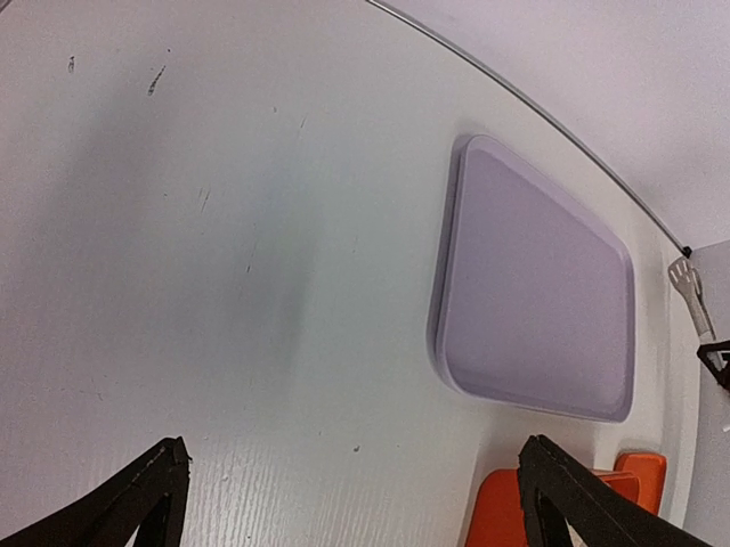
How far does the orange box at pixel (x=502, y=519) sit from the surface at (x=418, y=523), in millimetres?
They're about 60 millimetres apart.
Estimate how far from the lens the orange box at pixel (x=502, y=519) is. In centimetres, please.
It's about 21.6 centimetres away.
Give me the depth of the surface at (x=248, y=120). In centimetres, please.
About 23.0 centimetres from the camera.
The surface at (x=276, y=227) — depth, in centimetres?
22.3 centimetres, roughly.
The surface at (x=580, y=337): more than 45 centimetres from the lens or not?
no
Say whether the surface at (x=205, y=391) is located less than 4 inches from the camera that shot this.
no
